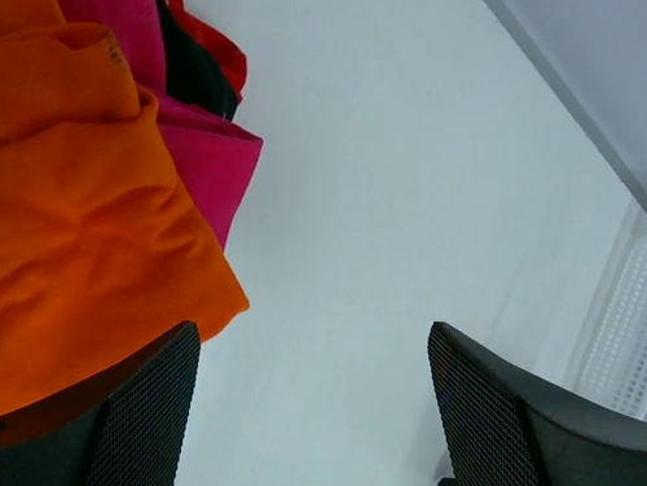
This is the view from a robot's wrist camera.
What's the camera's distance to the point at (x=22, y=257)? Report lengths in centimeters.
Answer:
18.7 centimeters.
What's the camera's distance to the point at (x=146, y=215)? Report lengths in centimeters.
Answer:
20.3 centimeters.
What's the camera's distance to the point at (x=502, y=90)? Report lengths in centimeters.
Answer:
51.8 centimeters.
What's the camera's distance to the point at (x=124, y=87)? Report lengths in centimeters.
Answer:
19.3 centimeters.
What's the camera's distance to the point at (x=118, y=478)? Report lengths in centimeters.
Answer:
8.7 centimeters.
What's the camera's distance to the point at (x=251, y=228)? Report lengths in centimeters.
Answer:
37.7 centimeters.
